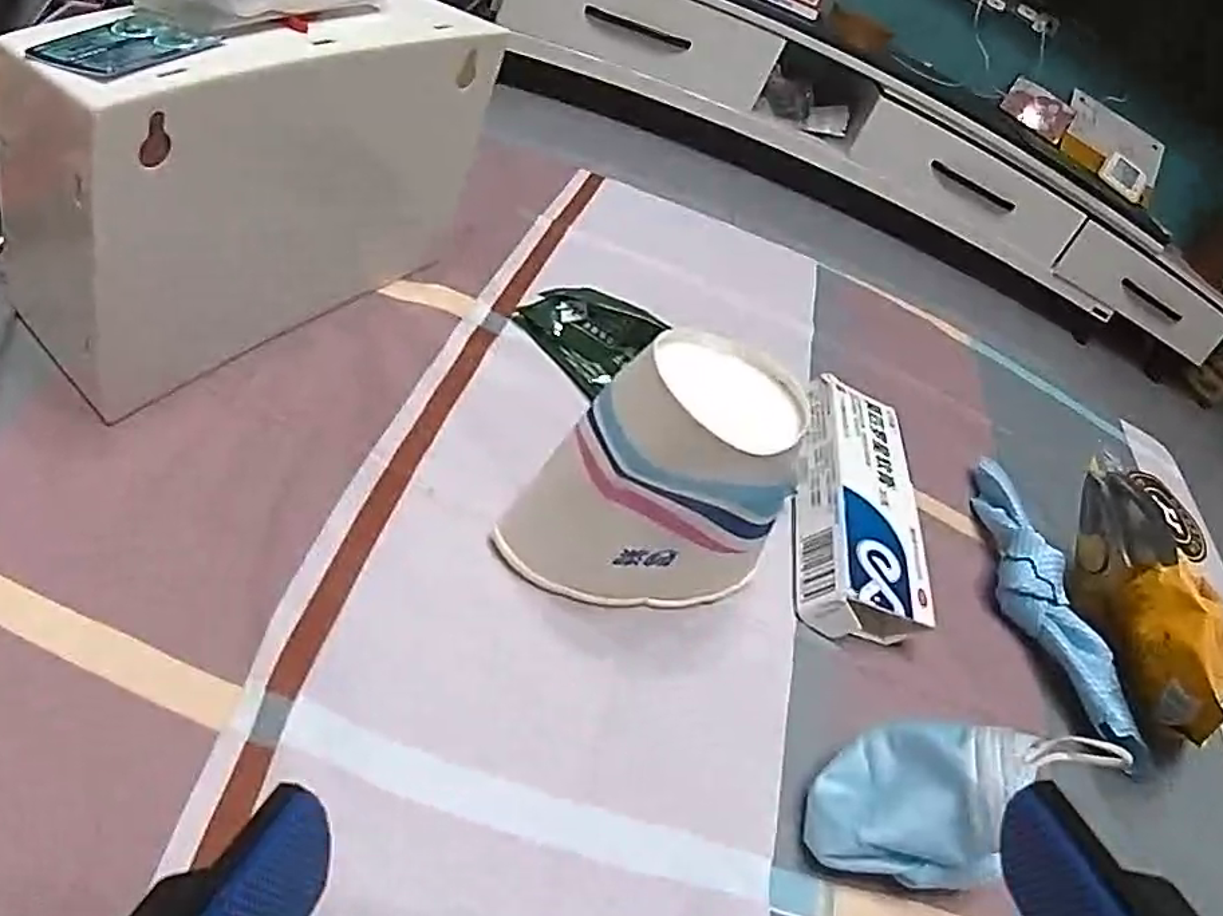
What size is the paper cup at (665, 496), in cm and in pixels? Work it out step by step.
Physical span: about 9.7 cm
Opposite edges: (584, 600), (771, 361)
Span in pixels = sqrt((771 - 584)^2 + (600 - 361)^2) = 303 px
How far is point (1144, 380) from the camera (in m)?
2.053
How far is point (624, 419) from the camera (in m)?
0.227
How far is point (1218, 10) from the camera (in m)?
1.412
